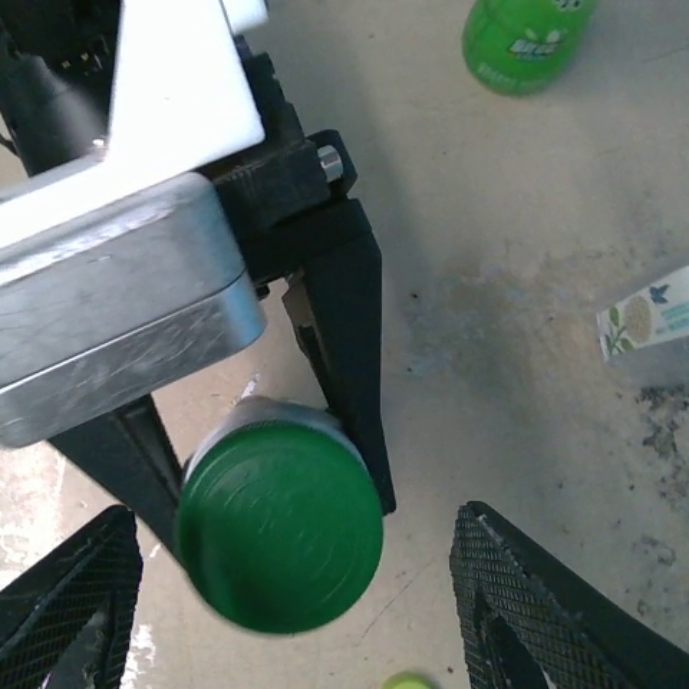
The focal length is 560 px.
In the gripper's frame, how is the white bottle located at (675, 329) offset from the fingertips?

Go 17.8 centimeters right, 4.3 centimeters down and 16.7 centimeters forward.

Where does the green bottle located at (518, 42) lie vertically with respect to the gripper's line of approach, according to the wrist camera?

7.7 centimeters up in the wrist view.

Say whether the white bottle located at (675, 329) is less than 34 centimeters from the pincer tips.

yes

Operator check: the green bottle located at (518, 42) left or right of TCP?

Going by the photo, right.

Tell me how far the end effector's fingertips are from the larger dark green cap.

1.2 centimeters in a straight line.

